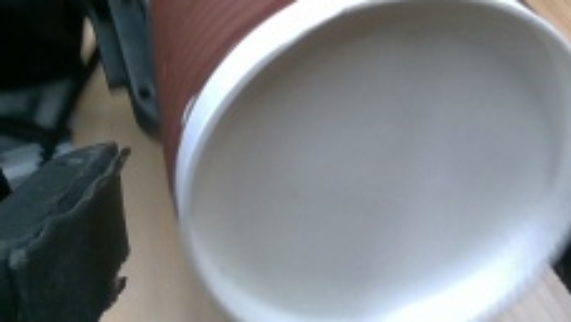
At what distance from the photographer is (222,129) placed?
6.8cm

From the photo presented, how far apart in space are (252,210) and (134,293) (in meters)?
0.224

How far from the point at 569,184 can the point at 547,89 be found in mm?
16

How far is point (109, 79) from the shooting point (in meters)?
0.144

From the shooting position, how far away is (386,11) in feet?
0.209

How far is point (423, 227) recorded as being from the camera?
0.082m

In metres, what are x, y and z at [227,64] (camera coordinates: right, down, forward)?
(-0.007, -0.012, 0.066)

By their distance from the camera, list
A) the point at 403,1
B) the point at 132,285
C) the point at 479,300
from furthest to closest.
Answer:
the point at 132,285, the point at 479,300, the point at 403,1

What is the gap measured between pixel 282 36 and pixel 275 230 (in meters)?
0.029

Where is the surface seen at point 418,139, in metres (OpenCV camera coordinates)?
(0.018, -0.003, 0.075)

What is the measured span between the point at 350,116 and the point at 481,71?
0.059 ft

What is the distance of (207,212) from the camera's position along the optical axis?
0.073m

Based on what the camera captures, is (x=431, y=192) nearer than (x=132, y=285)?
Yes

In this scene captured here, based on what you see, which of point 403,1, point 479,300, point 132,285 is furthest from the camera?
point 132,285

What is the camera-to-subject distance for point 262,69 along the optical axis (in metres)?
0.066

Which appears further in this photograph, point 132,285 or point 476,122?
point 132,285

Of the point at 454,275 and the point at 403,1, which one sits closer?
the point at 403,1

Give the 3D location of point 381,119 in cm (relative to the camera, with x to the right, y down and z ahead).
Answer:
(1.3, -0.6, 7.2)

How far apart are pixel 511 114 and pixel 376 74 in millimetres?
21

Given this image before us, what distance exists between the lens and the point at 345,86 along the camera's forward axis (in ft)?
0.226

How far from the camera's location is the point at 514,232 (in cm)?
8.4

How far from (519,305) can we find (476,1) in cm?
20.0

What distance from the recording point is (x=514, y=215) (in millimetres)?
83
